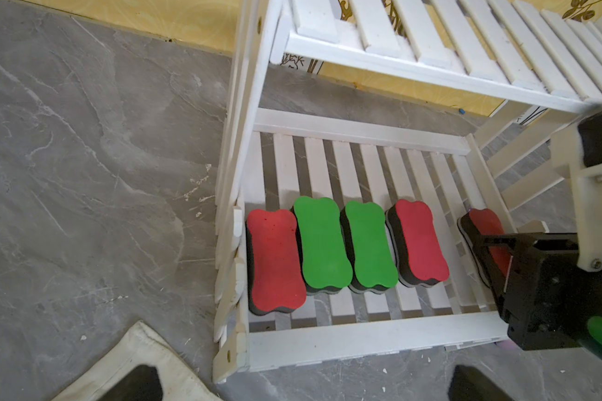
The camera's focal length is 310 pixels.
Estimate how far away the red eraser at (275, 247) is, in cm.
21.2
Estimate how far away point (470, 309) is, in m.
0.27
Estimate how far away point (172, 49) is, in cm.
49.5
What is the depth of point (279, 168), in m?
0.28
